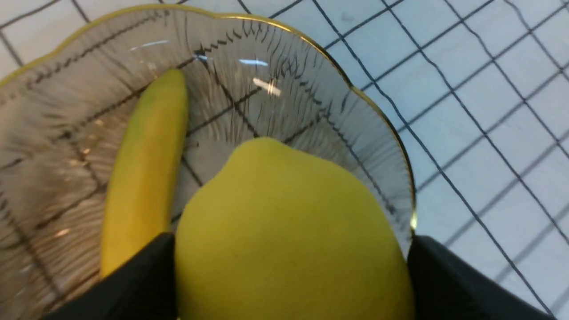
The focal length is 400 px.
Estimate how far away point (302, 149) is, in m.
0.27
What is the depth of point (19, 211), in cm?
21.4
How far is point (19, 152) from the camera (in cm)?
21.1
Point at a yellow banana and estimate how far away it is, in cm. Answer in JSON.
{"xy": [145, 164], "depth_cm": 20.1}
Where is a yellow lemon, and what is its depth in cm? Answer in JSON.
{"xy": [289, 230], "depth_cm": 9.3}
